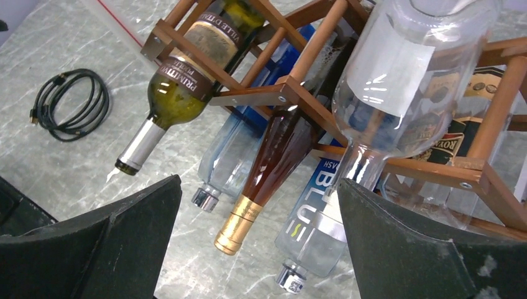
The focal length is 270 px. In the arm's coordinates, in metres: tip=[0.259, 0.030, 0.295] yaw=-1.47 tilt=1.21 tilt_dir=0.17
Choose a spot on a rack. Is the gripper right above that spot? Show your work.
Rack: at (471, 175)
Where the gripper would land: (293, 216)
Gap right in the picture ≈ 0.137 m
Gap up in the picture ≈ 0.010 m
Picture right, in the arm's axes = (cos(yaw), sin(yaw)) = (cos(-1.47), sin(-1.47)) = (0.101, -0.995)
Picture up, in the arm's axes = (-sin(yaw), cos(yaw)) = (0.995, 0.101)
Move = gap right × picture right + gap up × picture up = 0.137 × (0.101, -0.995) + 0.010 × (0.995, 0.101) = (0.024, -0.135) m
Target = tip + move = (0.259, 0.030) + (0.024, -0.135) = (0.283, -0.105) m
Distance to move = √(0.024² + (-0.135)²) = 0.137 m
Lined up (within 0.02 m)? 0.137 ≥ 0.02, so no
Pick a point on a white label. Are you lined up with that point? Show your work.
White label: at (384, 76)
Where the gripper would land: (293, 216)
Gap right in the picture ≈ 0.086 m
Gap up in the picture ≈ 0.082 m
Picture right, in the arm's axes = (cos(yaw), sin(yaw)) = (cos(-1.47), sin(-1.47)) = (0.101, -0.995)
Picture up, in the arm's axes = (-sin(yaw), cos(yaw)) = (0.995, 0.101)
Move = gap right × picture right + gap up × picture up = 0.086 × (0.101, -0.995) + 0.082 × (0.995, 0.101) = (0.090, -0.077) m
Target = tip + move = (0.259, 0.030) + (0.090, -0.077) = (0.349, -0.047) m
Distance to move = √(0.090² + (-0.077)²) = 0.118 m
Lined up (within 0.02 m)? 0.118 ≥ 0.02, so no
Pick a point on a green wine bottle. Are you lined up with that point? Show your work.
Green wine bottle: at (222, 32)
Where the gripper would land: (293, 216)
Gap right in the picture ≈ -0.072 m
Gap up in the picture ≈ 0.211 m
Picture right, in the arm's axes = (cos(yaw), sin(yaw)) = (cos(-1.47), sin(-1.47)) = (0.101, -0.995)
Picture up, in the arm's axes = (-sin(yaw), cos(yaw)) = (0.995, 0.101)
Move = gap right × picture right + gap up × picture up = -0.072 × (0.101, -0.995) + 0.211 × (0.995, 0.101) = (0.203, 0.093) m
Target = tip + move = (0.259, 0.030) + (0.203, 0.093) = (0.462, 0.123) m
Distance to move = √(0.203² + 0.093²) = 0.223 m
Lined up (within 0.02 m)? 0.223 ≥ 0.02, so no
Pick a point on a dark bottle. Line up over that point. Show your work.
Dark bottle: at (293, 133)
Where the gripper would land: (293, 216)
Gap right in the picture ≈ 0.010 m
Gap up in the picture ≈ 0.079 m
Picture right, in the arm's axes = (cos(yaw), sin(yaw)) = (cos(-1.47), sin(-1.47)) = (0.101, -0.995)
Picture up, in the arm's axes = (-sin(yaw), cos(yaw)) = (0.995, 0.101)
Move = gap right × picture right + gap up × picture up = 0.010 × (0.101, -0.995) + 0.079 × (0.995, 0.101) = (0.080, -0.002) m
Target = tip + move = (0.259, 0.030) + (0.080, -0.002) = (0.339, 0.028) m
Distance to move = √(0.080² + (-0.002)²) = 0.080 m
Lined up to begin with (within 0.02 m)? 0.080 ≥ 0.02, so no
